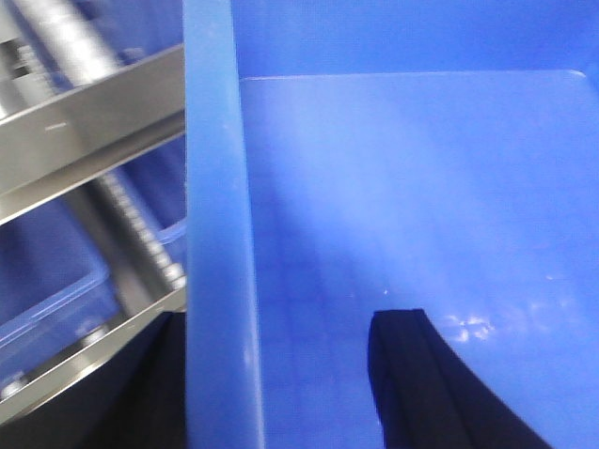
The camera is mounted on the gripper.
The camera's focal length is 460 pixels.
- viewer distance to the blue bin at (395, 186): 307 millimetres
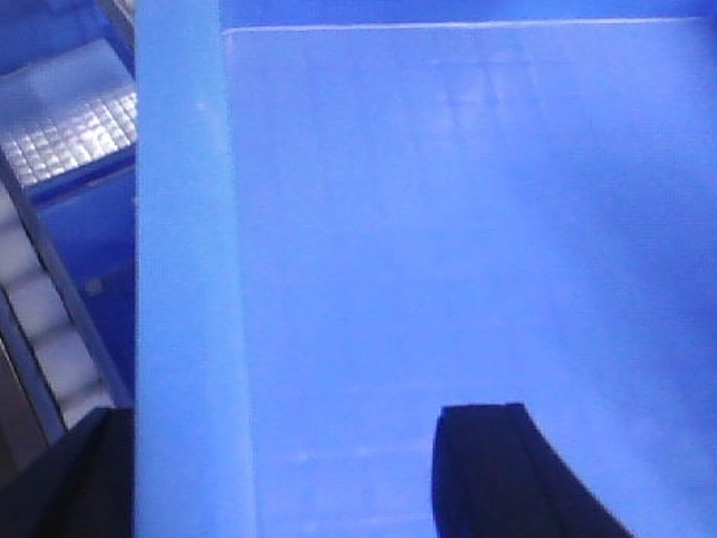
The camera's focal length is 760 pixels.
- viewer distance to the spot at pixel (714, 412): 292 millimetres
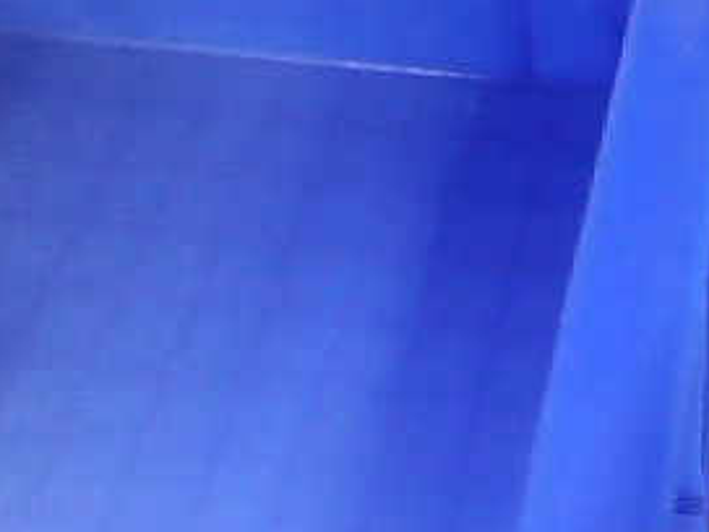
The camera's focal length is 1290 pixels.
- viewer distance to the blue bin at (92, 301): 357 millimetres
